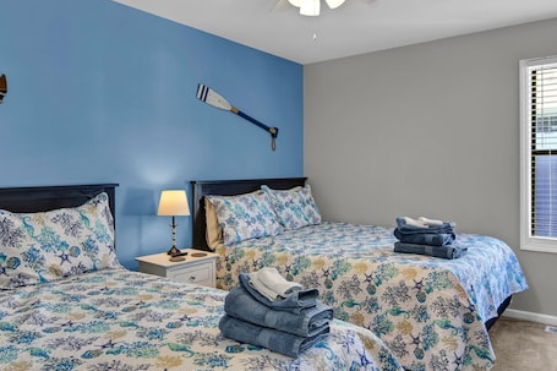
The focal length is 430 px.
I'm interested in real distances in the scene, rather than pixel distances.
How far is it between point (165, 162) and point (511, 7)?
9.80 ft

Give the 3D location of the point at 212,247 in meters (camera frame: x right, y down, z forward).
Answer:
(-0.56, 0.53, 3.65)

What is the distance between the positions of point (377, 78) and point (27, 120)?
327cm

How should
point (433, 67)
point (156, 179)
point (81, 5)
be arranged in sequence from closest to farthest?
1. point (81, 5)
2. point (156, 179)
3. point (433, 67)

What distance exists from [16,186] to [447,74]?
12.0 feet

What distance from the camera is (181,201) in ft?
10.5

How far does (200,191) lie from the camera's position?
3.73 metres

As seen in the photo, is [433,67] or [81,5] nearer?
[81,5]

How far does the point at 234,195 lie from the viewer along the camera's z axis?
408 cm

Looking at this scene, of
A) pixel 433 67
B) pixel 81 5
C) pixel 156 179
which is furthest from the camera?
pixel 433 67

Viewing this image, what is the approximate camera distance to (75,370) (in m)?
1.34

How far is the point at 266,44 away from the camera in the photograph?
4197mm

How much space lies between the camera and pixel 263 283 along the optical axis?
1624mm

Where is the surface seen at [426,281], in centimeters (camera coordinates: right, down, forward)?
(89, 57, 260)

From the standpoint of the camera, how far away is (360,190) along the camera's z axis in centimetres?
465

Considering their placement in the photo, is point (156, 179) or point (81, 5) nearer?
point (81, 5)

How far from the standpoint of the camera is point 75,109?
2878mm

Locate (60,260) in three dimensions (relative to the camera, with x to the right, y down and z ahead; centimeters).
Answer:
(-121, 41, 238)

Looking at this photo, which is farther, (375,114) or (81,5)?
(375,114)

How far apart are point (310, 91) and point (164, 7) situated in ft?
7.25

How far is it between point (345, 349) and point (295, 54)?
362 cm

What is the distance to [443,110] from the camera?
4063 millimetres

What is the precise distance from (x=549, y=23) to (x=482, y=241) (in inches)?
75.3
